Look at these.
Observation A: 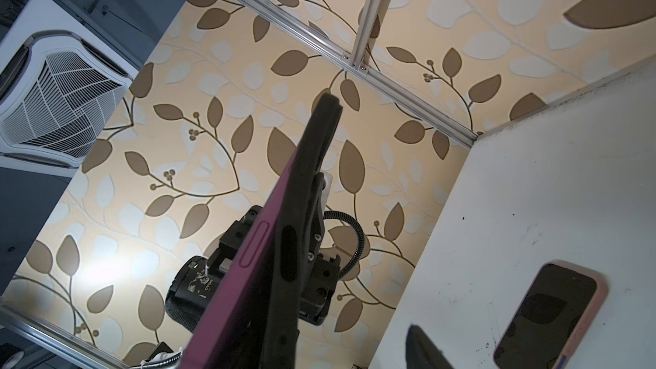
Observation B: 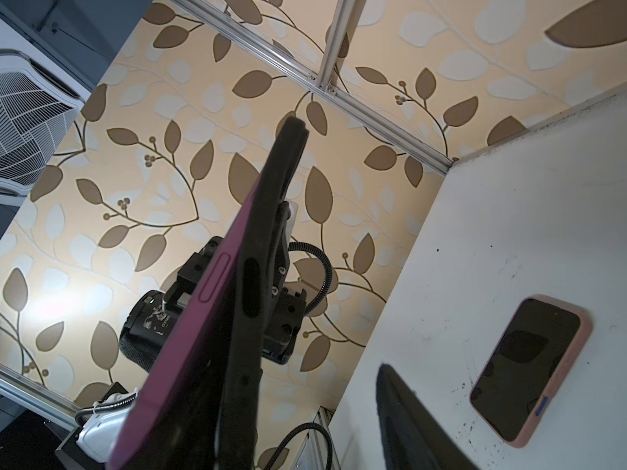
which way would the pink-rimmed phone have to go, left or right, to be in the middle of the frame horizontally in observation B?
left
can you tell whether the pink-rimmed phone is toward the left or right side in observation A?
right
